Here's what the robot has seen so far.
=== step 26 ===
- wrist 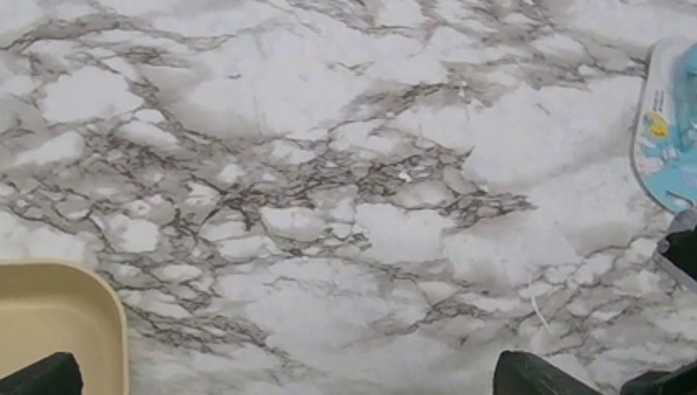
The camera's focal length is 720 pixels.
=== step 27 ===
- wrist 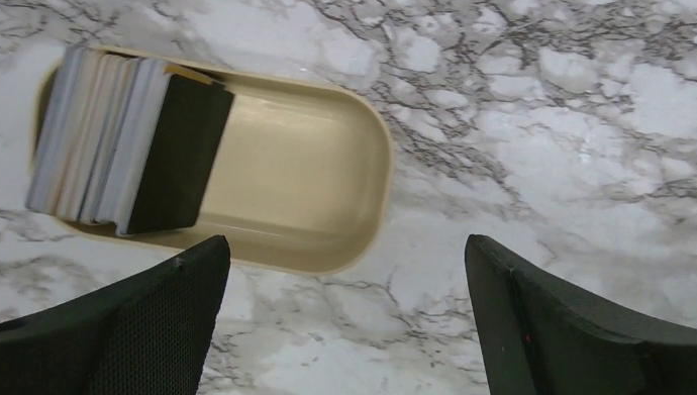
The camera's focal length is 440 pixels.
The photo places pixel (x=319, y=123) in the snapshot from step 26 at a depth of 471 mm.
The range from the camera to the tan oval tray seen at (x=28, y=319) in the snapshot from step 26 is 360 mm.
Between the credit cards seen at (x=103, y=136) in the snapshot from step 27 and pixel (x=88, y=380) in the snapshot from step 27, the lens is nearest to pixel (x=88, y=380) in the snapshot from step 27.
